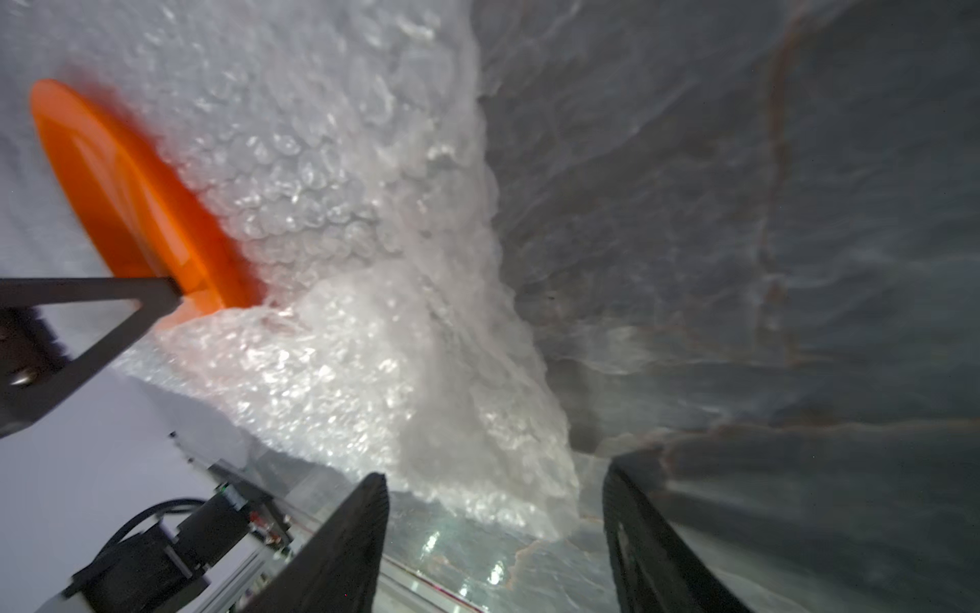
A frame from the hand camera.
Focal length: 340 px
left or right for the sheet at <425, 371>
Left.

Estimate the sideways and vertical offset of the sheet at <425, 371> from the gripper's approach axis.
Left by 2.0 centimeters and up by 2.2 centimeters.

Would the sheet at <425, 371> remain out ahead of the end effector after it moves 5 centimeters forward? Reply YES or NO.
NO.

